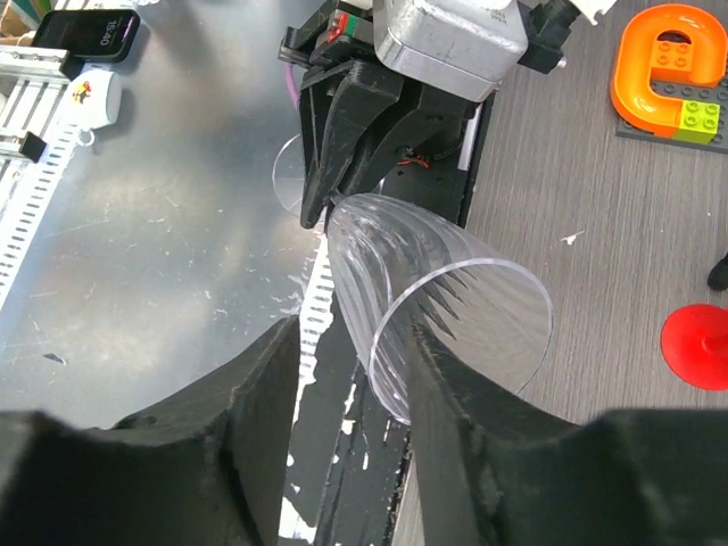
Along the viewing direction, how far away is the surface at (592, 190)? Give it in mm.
about 484 millimetres
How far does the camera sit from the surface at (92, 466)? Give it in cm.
about 4.0 centimetres
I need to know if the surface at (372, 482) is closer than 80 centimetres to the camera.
yes
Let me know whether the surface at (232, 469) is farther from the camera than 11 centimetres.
no
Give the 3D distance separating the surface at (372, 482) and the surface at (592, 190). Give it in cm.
about 34.7 centimetres
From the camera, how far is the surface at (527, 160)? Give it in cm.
about 50.3 centimetres
